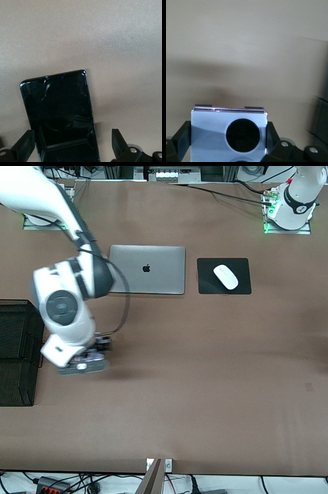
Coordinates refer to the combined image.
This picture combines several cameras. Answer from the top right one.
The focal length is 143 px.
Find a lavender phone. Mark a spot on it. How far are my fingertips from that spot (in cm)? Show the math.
Where the fingertips would meet: at (229, 126), depth ≈ 16.4 cm
Lavender phone: at (229, 138), depth ≈ 13.2 cm
Forward = object depth - fingertip depth = 13.2 - 16.4 = -3.2 cm
Right of the fingertips ≈ 0.1 cm
Down from the fingertips ≈ 0.0 cm
Straight-line distance = √(forward² + right² + down²) = √((-3.2)² + 0.1² + 0.0²) = 3.2 cm
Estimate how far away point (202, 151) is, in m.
0.134
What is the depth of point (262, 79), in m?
0.316
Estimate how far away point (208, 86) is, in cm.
30.5
